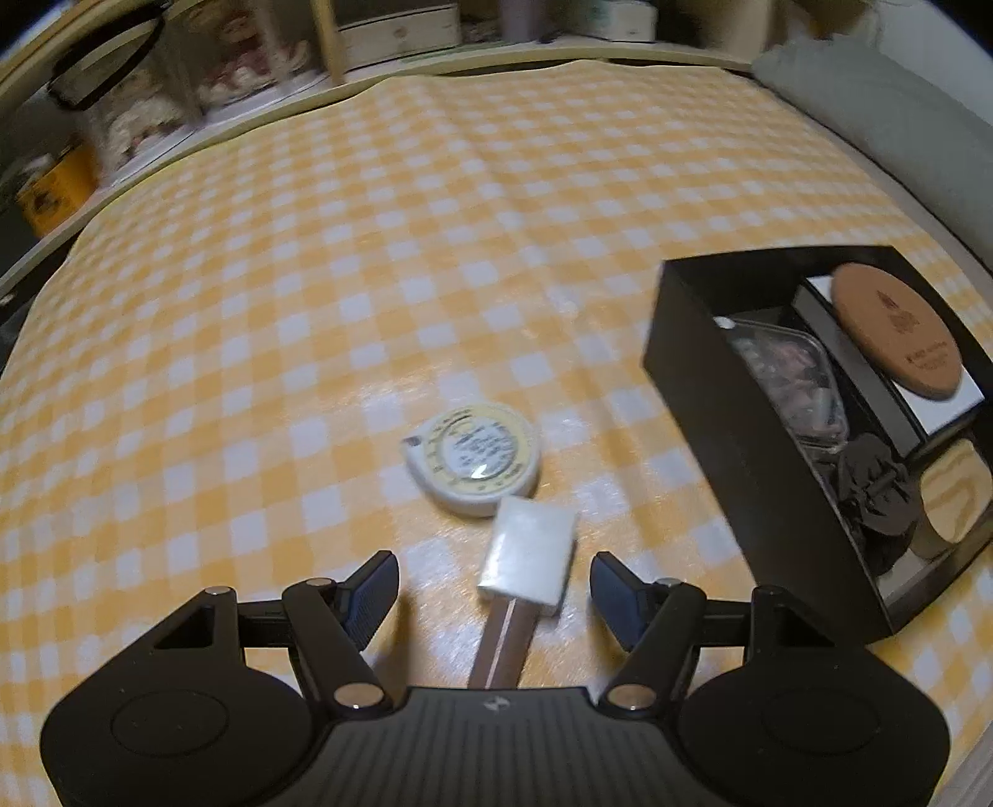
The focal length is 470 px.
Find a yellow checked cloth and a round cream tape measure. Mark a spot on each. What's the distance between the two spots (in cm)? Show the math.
Yellow checked cloth: pixel (215, 382), depth ≈ 23.2 cm
Round cream tape measure: pixel (473, 455), depth ≈ 19.5 cm
Difference in the image plane ≈ 15.9 cm
Depth difference = 23.2 − 19.5 = 3.7 cm
Total distance = √(difference in the image plane² + depth difference²) = √(15.9² + 3.7²) = 16.3 cm
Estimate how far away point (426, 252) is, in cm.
27.8
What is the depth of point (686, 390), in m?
0.198
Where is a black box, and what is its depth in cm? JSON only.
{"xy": [794, 539], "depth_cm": 14.3}
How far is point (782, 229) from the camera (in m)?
0.292
